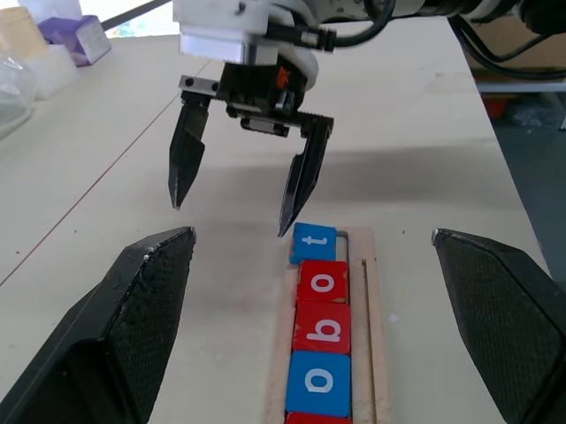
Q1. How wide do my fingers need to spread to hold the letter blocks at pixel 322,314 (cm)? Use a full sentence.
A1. The letter blocks at pixel 322,314 are approximately 3.2 cm in width.

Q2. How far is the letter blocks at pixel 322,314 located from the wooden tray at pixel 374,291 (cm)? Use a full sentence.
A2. In the real scene, the letter blocks at pixel 322,314 and the wooden tray at pixel 374,291 are separated by 3.7 cm, point to point.

